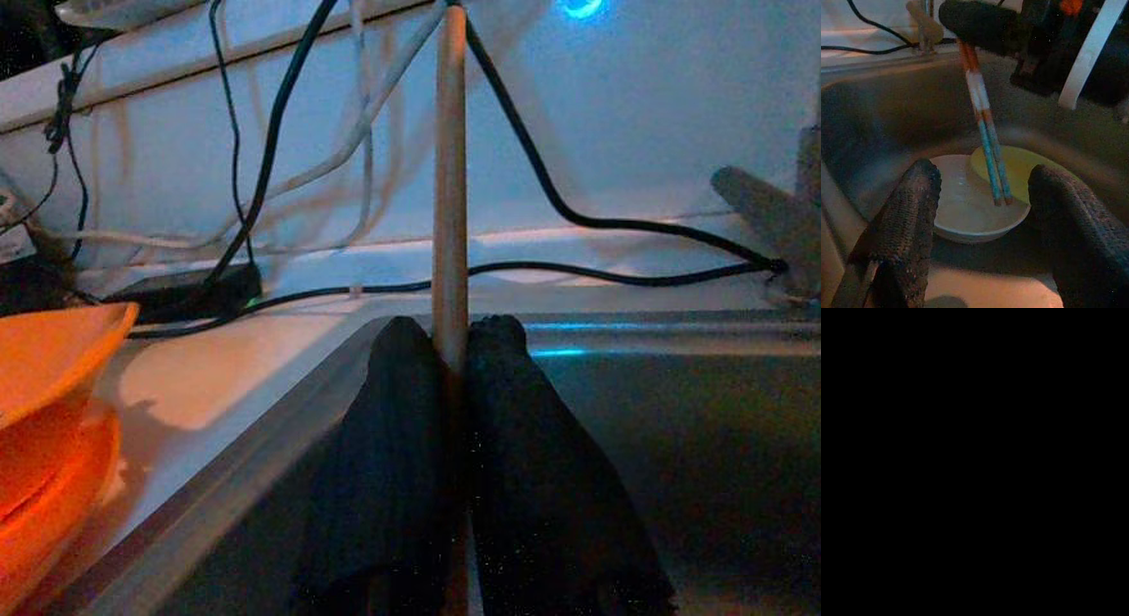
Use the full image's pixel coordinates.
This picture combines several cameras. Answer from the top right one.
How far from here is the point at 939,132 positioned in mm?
477

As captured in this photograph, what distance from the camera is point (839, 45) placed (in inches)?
15.79

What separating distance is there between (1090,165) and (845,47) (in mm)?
473

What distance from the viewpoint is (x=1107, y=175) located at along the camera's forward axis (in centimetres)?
47.0

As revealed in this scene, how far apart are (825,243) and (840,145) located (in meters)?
0.25

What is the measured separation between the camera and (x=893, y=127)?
1.363 ft

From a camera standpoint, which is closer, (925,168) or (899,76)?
(925,168)

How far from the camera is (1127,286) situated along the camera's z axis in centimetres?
5.6

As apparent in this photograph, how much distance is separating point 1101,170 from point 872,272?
492 millimetres

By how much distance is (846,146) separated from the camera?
34.9 centimetres

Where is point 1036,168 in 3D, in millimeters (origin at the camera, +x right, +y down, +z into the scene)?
(23, 6, 98)

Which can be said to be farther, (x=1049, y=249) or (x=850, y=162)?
(x=850, y=162)

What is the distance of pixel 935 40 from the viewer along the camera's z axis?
41.7cm

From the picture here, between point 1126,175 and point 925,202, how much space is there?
46.4 centimetres

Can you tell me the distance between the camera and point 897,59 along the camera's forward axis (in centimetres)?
41.0

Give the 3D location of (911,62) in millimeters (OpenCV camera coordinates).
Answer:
(-103, -148, 412)

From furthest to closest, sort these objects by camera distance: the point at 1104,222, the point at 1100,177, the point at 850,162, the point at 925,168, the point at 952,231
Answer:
the point at 1100,177 > the point at 850,162 > the point at 952,231 > the point at 925,168 > the point at 1104,222
